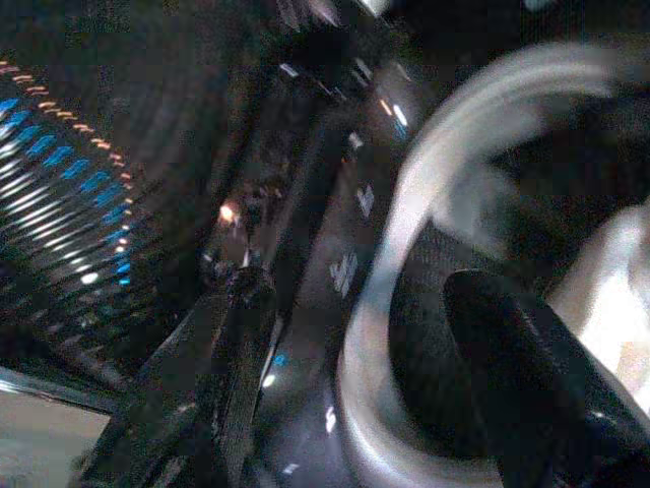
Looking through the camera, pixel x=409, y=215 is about 486 mm away.
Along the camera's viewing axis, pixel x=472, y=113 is 452 mm out.
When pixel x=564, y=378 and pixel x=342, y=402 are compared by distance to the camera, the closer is pixel x=564, y=378.
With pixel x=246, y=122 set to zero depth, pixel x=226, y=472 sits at -338 mm.
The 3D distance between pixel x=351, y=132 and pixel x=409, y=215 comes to 127 mm.
